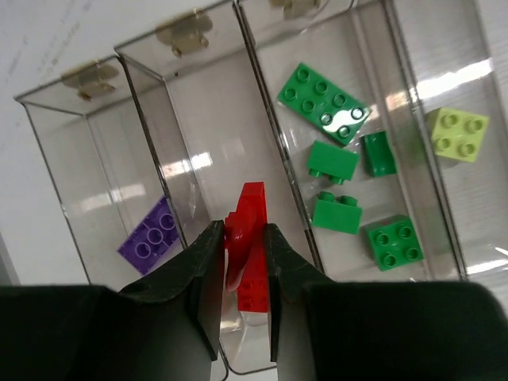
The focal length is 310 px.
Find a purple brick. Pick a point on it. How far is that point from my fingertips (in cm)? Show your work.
Where the fingertips would meet: pixel (244, 228), depth: about 14.9 cm
Purple brick: pixel (155, 234), depth: about 24.5 cm
Ahead = object depth - fingertip depth = 24.5 - 14.9 = 9.6 cm
Right of the fingertips: about -7.4 cm
Down from the fingertips: about 1.5 cm
Straight-line distance = sqrt(ahead^2 + right^2 + down^2) = sqrt(9.6^2 + (-7.4)^2 + 1.5^2) = 12.2 cm
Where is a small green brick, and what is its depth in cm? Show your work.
Location: (309, 94)
Opposite edges: (288, 79), (359, 129)
Apparent span = sqrt((359 - 288)^2 + (129 - 79)^2) = 87 px
Real span: about 6.3 cm
Depth = focal length * real span / apparent span = 310 * 6.3 / 87 = 22.4 cm
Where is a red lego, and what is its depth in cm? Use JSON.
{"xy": [252, 262], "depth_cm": 14.7}
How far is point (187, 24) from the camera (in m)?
0.197
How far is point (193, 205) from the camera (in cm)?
23.4
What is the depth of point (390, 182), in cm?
23.6
